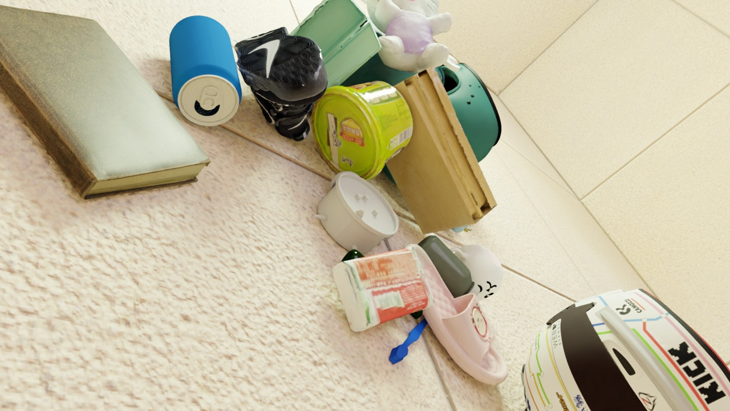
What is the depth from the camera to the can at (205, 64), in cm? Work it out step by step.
Edges: (202, 16), (209, 126)
Real size across the view ≈ 13.7 cm
Size in the image = √((209 − 202)² + (126 − 16)²) = 110 px
Focal length ≈ 520 px
Depth = focal length × real size / size in the image = 520 × 13.7 / 110 = 64.8 cm
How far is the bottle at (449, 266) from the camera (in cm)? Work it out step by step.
Edges: (429, 235), (468, 293)
Real size across the view ≈ 10.4 cm
Size in the image = √((468 − 429)² + (293 − 235)²) = 70 px
Depth = focal length × real size / size in the image = 520 × 10.4 / 70 = 77.3 cm
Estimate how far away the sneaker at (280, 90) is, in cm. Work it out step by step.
Edges: (284, 27), (285, 137)
Real size across the view ≈ 15.0 cm
Size in the image = √((285 − 284)² + (137 − 27)²) = 110 px
Depth = focal length × real size / size in the image = 520 × 15.0 / 110 = 70.9 cm
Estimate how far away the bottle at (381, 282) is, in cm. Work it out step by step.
Edges: (340, 297), (422, 272)
Real size across the view ≈ 10.7 cm
Size in the image = √((422 − 340)² + (297 − 272)²) = 86 px
Depth = focal length × real size / size in the image = 520 × 10.7 / 86 = 64.7 cm
